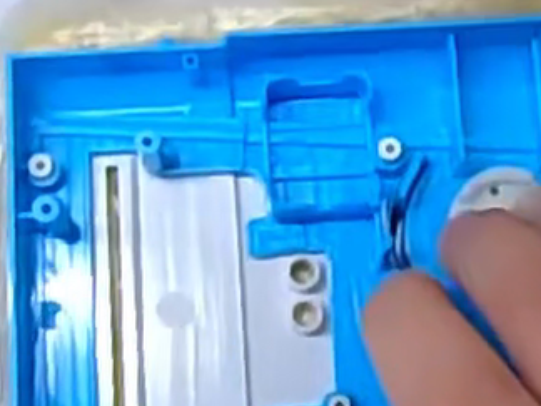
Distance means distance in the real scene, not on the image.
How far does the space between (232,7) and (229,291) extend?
0.192 feet

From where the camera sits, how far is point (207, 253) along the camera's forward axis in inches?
9.33

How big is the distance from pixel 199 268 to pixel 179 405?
28 mm

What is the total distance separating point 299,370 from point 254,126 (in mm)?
51

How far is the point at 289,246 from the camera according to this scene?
237 millimetres

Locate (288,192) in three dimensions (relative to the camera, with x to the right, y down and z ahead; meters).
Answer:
(0.004, -0.002, 0.238)

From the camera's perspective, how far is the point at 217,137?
0.238m

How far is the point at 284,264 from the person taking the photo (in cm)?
23.6

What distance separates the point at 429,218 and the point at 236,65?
5.1 centimetres

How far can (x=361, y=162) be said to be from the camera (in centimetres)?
23.8

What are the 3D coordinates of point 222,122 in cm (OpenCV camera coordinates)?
(-1.0, -1.7, 23.8)

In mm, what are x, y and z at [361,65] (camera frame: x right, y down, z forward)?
(19, -28, 240)

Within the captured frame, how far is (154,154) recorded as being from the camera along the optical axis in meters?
0.237

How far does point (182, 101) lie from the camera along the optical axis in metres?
0.238

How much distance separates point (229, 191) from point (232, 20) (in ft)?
0.115

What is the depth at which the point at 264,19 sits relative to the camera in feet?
0.778

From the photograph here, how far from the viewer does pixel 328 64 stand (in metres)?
0.239
